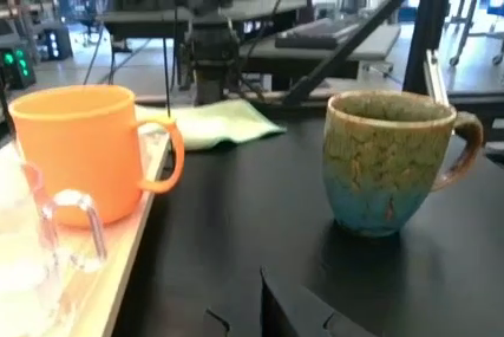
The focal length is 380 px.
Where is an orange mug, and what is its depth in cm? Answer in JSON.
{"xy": [76, 123], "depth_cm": 24.2}
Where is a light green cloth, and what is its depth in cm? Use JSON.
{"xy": [228, 120], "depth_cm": 58.6}
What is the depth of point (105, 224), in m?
0.292
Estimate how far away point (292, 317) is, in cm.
7.2
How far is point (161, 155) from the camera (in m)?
0.425
